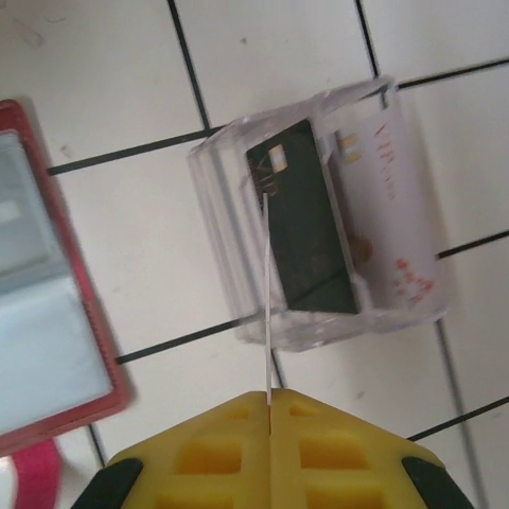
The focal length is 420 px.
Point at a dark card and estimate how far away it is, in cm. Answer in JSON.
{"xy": [286, 172], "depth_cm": 19.1}
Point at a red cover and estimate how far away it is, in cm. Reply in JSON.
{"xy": [3, 116], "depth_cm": 19.6}
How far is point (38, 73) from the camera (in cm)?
20.0
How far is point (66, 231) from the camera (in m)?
0.205
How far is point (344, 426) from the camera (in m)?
0.071
